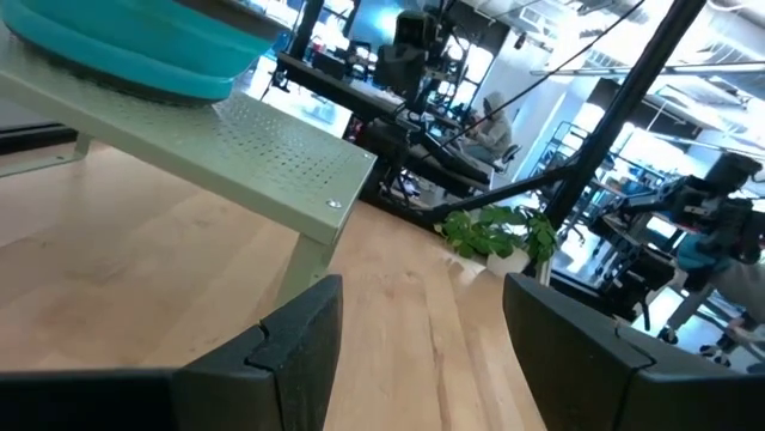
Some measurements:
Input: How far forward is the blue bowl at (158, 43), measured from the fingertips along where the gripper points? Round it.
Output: 16 cm
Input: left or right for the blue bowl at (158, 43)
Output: Left
